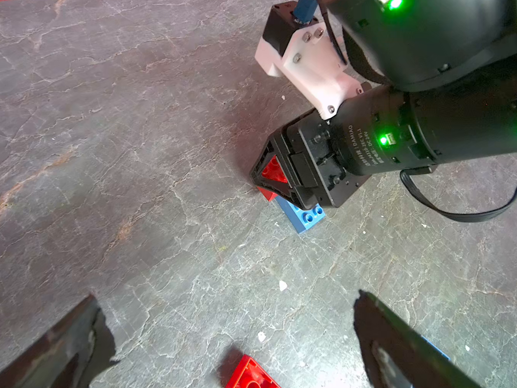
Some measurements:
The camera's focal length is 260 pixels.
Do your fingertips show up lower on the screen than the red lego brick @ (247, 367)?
no
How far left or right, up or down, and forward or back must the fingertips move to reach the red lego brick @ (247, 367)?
right: 0.6 inches, down: 6.0 inches, forward: 2.2 inches
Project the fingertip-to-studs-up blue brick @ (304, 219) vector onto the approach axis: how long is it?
6.4 inches
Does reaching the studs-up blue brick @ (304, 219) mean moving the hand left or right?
right
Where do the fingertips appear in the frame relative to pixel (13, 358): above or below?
above
